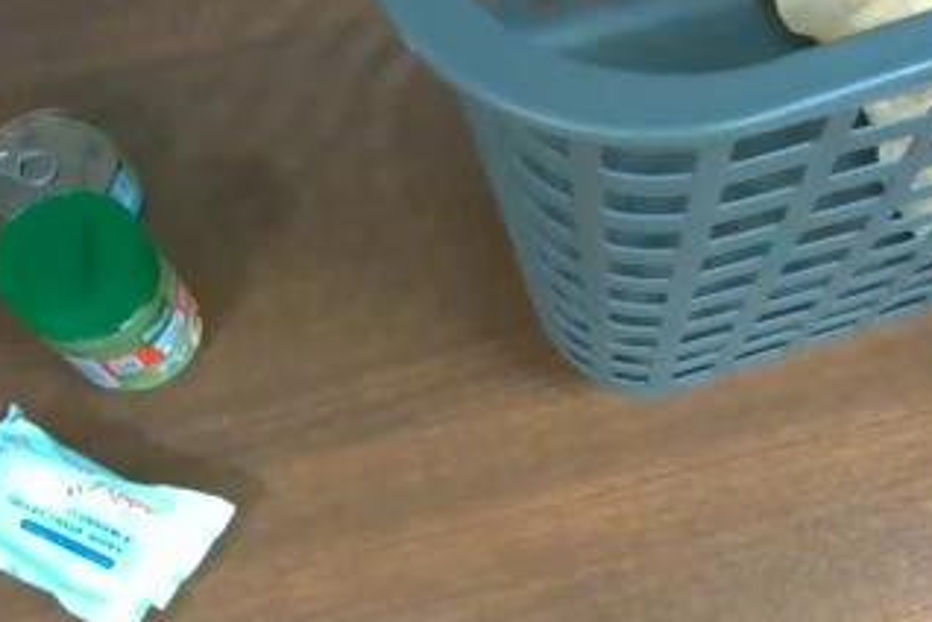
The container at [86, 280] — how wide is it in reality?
6.1 centimeters
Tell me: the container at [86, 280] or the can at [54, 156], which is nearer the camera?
the container
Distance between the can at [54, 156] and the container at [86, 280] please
12.5 centimeters
